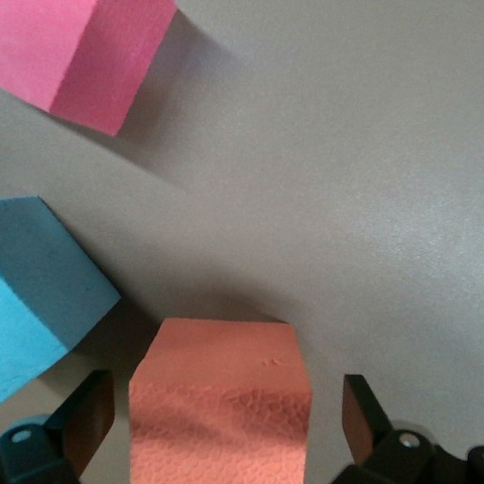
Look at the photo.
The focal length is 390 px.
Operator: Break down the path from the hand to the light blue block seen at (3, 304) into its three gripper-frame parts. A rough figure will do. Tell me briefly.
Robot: Roughly 0.07 metres to the left, 0.05 metres up and 0.04 metres back.
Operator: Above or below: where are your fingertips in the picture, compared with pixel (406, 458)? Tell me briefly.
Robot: The fingertips appear above pixel (406, 458) in the picture.
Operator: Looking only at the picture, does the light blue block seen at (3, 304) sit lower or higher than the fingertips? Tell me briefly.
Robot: In the picture, the light blue block seen at (3, 304) appears higher than the fingertips.
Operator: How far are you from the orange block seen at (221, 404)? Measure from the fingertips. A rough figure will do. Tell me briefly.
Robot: Distance is 0.04 metres.
